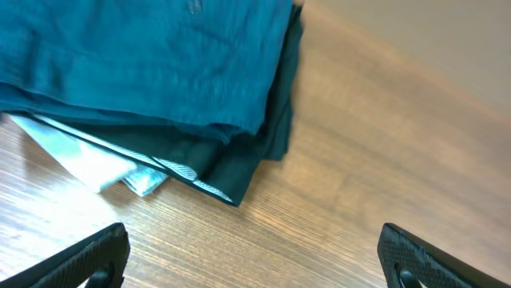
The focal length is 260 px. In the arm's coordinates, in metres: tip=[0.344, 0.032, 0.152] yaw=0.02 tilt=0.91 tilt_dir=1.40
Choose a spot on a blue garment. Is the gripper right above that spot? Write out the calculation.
Blue garment: at (169, 61)
Spot straight below the gripper: (210, 251)
Error right in the picture ≈ -0.052 m
Error up in the picture ≈ 0.138 m
Picture right, in the arm's axes = (cos(yaw), sin(yaw)) = (cos(0.02), sin(0.02)) = (1.000, 0.020)
Picture up, in the arm's axes = (-sin(yaw), cos(yaw)) = (-0.020, 1.000)
Move = error right · picture right + error up · picture up = -0.052 · (1.000, 0.020) + 0.138 · (-0.020, 1.000) = (-0.055, 0.137) m
New position = tip + move = (0.344, 0.032) + (-0.055, 0.137) = (0.289, 0.169) m
Distance to move = √((-0.055)² + 0.137²) = 0.148 m
Lined up (within 0.02 m)? 0.148 ≥ 0.02, so no
